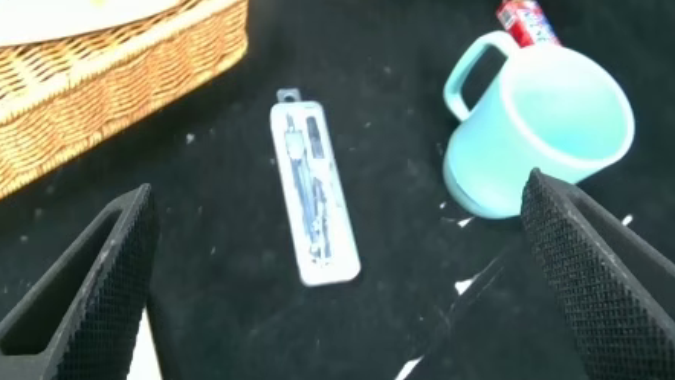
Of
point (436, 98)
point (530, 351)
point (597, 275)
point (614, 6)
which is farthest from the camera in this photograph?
point (614, 6)

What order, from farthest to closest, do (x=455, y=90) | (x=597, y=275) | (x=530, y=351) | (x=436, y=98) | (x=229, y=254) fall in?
(x=436, y=98) > (x=455, y=90) > (x=530, y=351) > (x=229, y=254) > (x=597, y=275)

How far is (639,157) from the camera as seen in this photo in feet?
1.345

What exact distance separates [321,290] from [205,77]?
16.6cm

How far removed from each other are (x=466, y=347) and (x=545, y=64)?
175 mm

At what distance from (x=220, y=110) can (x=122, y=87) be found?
69 mm

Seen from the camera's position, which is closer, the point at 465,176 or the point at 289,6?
the point at 465,176

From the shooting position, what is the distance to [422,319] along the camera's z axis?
30.6cm

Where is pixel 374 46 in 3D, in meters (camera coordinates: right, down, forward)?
(0.029, -0.112, 0.395)

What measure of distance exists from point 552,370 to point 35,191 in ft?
1.097

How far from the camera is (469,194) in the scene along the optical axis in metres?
0.334

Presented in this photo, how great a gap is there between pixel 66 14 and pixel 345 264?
23.7 centimetres

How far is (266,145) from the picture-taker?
332 millimetres

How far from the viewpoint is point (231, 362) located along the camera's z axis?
267mm

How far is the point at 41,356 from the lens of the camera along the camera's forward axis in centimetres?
6.8

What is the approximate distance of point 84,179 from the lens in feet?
0.957

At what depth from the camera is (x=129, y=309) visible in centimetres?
9.6

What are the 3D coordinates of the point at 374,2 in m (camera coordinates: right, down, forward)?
(0.030, -0.154, 0.416)

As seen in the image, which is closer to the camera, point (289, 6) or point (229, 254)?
point (229, 254)

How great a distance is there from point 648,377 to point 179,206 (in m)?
0.263

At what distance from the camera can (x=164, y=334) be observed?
0.868ft

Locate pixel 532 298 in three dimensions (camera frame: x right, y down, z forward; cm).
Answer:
(12.8, 7.2, 33.1)

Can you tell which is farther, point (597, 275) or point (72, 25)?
point (72, 25)
